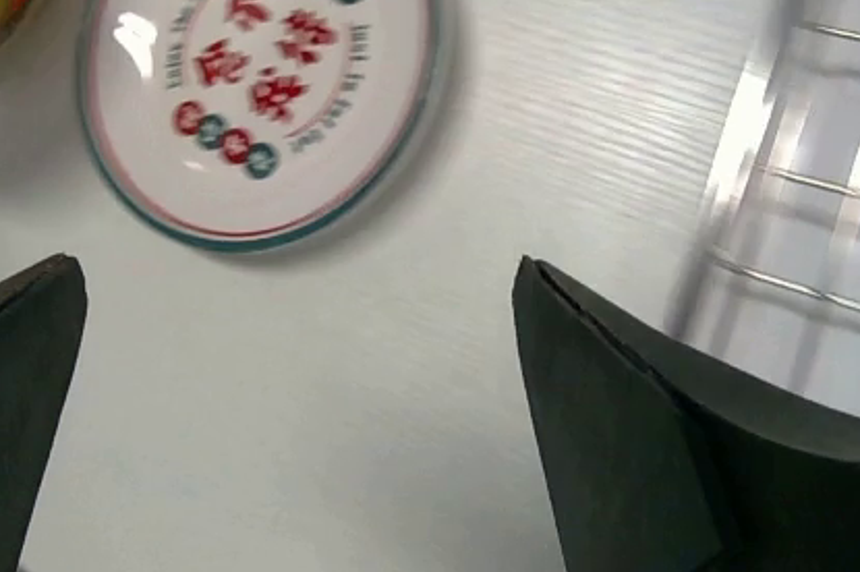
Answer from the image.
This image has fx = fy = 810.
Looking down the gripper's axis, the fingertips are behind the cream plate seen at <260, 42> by 23.2 centimeters.
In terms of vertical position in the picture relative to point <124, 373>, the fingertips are further up.
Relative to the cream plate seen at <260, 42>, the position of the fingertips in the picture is lower.
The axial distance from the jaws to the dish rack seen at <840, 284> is 8.0 centimeters.
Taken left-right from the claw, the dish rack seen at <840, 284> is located 19.4 centimeters right.
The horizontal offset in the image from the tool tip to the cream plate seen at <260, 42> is 3.1 centimeters left.
